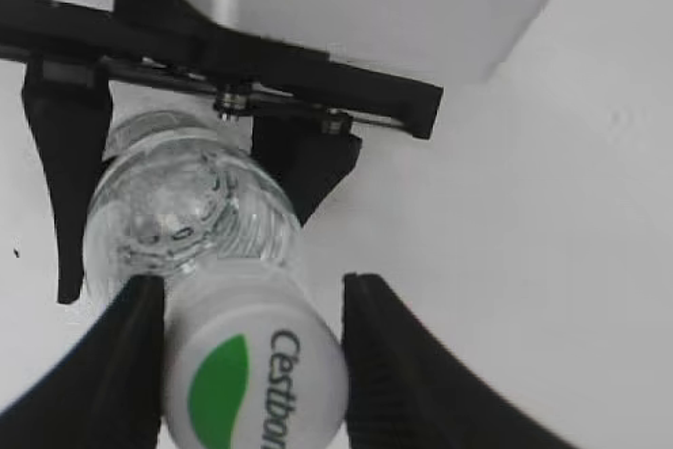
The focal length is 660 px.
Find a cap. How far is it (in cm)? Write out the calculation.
Location: (255, 373)
Edges: (164, 372), (346, 372)
Apparent size = 346 − 164 = 182 px
Physical size ≈ 2.9 cm
Depth = focal length × physical size / apparent size = 660 × 2.9 / 182 = 10.5 cm
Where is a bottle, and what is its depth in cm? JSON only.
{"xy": [186, 210], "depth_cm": 16.2}
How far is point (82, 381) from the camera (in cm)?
8.4
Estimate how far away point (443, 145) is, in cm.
28.9
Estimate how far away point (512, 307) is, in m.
0.309
